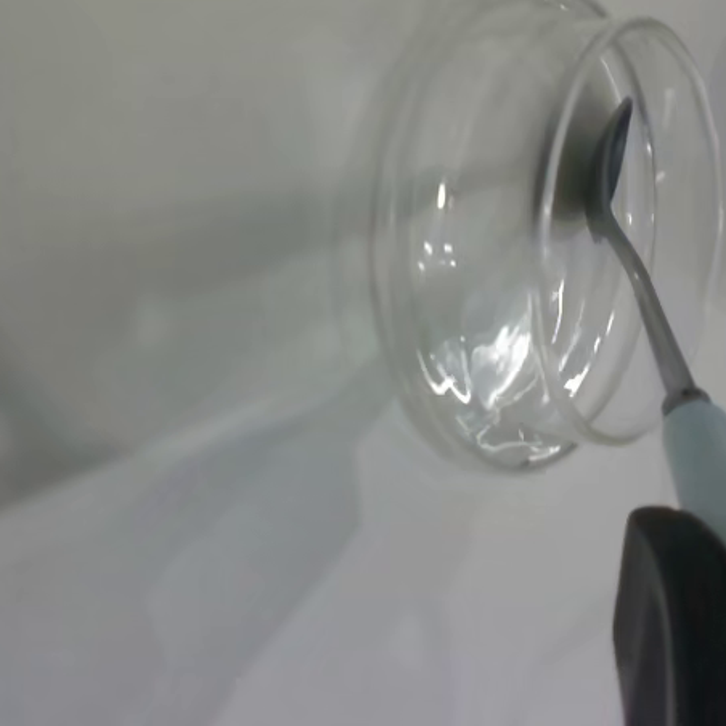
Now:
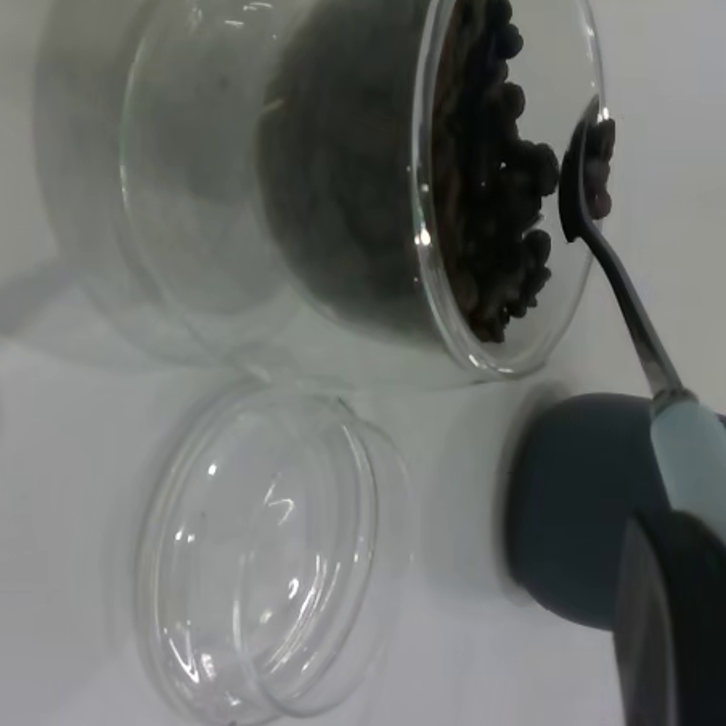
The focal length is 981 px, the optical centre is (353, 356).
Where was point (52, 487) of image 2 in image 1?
[256, 170]
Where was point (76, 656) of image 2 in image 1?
[329, 402]
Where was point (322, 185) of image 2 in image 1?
out of view
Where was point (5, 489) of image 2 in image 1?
[194, 174]
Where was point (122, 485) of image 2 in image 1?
[346, 164]
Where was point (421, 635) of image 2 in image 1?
[701, 340]
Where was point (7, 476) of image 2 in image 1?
[192, 155]
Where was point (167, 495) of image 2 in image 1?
[403, 176]
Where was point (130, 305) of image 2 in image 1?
out of view
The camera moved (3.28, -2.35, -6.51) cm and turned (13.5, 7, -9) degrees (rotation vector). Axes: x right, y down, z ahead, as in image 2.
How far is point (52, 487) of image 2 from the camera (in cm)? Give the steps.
In image 1: (256, 170)
Lens distortion: small
Corrected for the turn = (256, 170) rotated by (-13.5, -7, 9) degrees = (148, 379)
Shift in y = 379 - 487 = -108 px
Pixels from centre = 379 - 356 = 23 px
Depth = (focal length * move down - pixels from centre * move ahead) / shift = (981 * (-2.35) - 23 * (-6.51)) / (-108) = (-2305.35 - (-149.73)) / (-108) = -2155.62 / (-108) = 20.0 cm
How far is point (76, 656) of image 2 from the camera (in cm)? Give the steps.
In image 1: (329, 402)
Lens distortion: small
Corrected for the turn = (329, 402) rotated by (-13.5, -7, 9) degrees = (179, 628)
Shift in x = 179 - 76 = 103 px
Pixels from centre = 179 - 353 = -174 px
Depth = (focal length * move right - pixels from centre * move ahead) / shift = (981 * 3.28 - (-174) * (-6.51)) / 103 = (3217.68 - 1132.74) / 103 = 2084.94 / 103 = 20.2 cm
